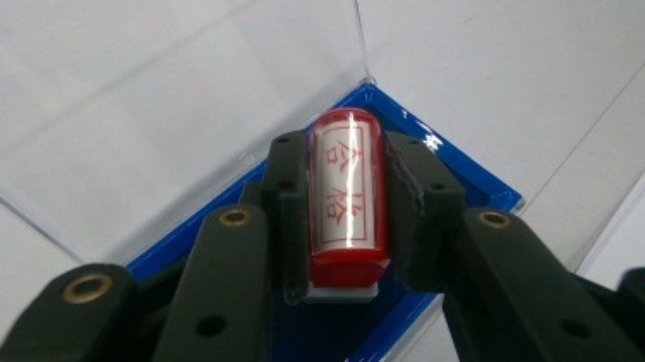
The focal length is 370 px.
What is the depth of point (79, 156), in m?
0.169
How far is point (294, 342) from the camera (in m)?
0.122
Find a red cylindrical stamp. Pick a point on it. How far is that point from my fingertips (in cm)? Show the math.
Where the fingertips would meet: pixel (335, 183), depth ≈ 10.8 cm
Red cylindrical stamp: pixel (347, 223), depth ≈ 9.6 cm
Forward = object depth - fingertip depth = 9.6 - 10.8 = -1.2 cm
Right of the fingertips ≈ 0.3 cm
Down from the fingertips ≈ 1.1 cm
Straight-line distance = √(forward² + right² + down²) = √((-1.2)² + 0.3² + 1.1²) = 1.7 cm
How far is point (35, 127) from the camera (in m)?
0.176
